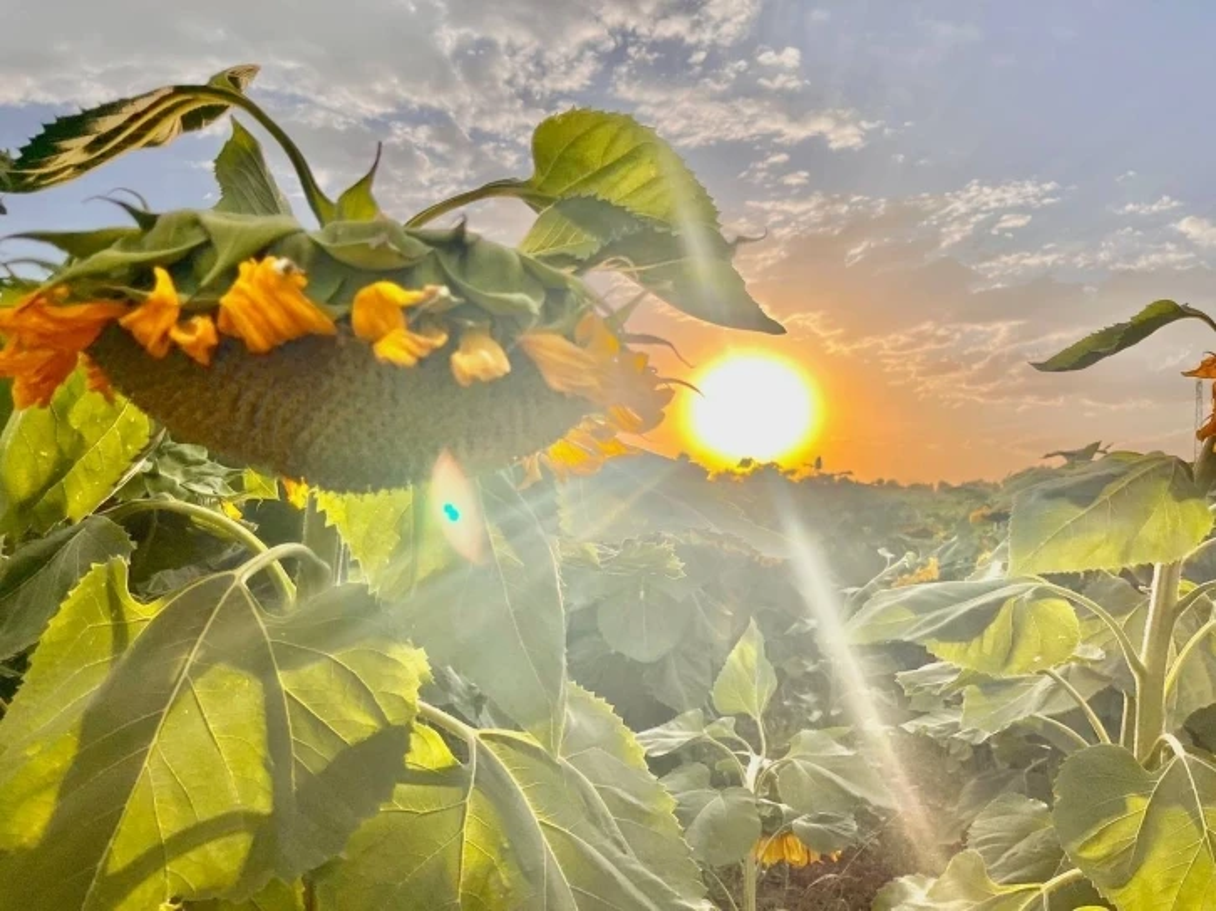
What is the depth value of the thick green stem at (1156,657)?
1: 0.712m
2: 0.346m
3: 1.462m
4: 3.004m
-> 3: 1.462m
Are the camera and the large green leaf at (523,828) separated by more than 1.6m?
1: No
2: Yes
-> 1: No
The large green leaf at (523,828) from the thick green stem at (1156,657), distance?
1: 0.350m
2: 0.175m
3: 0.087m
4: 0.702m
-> 4: 0.702m
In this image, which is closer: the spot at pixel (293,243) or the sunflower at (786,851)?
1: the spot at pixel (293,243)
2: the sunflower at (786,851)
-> 1: the spot at pixel (293,243)
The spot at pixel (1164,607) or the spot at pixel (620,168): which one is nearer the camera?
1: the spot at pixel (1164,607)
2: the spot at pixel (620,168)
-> 2: the spot at pixel (620,168)
